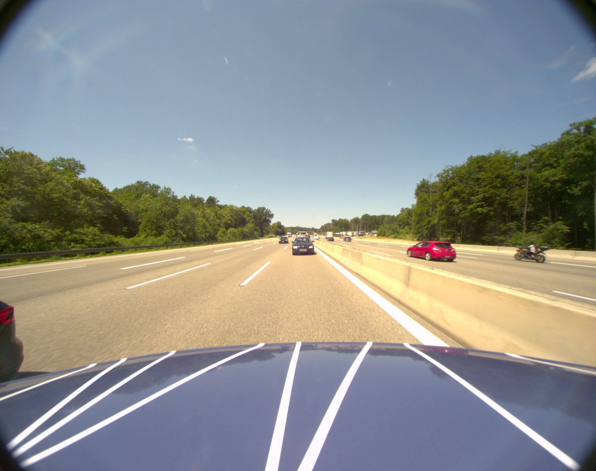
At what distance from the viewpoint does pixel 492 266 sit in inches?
552

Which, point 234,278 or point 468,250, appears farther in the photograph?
point 468,250

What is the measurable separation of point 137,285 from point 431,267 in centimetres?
1489

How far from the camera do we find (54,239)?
20.5m

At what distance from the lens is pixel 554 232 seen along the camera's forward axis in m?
38.1

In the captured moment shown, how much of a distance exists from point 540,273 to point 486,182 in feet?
190

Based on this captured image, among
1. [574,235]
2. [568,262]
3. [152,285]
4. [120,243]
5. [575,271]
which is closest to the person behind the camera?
[152,285]

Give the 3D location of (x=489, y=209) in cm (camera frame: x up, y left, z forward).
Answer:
(802, -5324, 5865)

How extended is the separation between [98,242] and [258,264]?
24390mm

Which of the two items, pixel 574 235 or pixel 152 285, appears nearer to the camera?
pixel 152 285

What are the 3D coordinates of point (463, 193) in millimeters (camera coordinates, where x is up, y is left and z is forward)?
(13201, -48703, 62156)

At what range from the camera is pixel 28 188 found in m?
20.8

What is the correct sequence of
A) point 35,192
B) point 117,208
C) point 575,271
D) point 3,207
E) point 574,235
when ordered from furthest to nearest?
point 574,235 → point 117,208 → point 35,192 → point 3,207 → point 575,271

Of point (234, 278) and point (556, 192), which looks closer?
point (234, 278)

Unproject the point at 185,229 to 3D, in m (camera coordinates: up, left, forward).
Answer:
(1.84, 25.46, 46.91)

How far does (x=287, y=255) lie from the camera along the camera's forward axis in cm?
1740

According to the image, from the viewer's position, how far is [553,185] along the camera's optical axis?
148ft

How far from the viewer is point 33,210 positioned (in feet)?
70.5

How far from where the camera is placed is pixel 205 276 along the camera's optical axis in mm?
9109

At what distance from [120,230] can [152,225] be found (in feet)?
18.2

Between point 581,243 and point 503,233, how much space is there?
13145 mm

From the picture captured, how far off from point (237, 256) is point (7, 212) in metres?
21.6

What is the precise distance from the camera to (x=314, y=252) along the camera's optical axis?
64.3ft
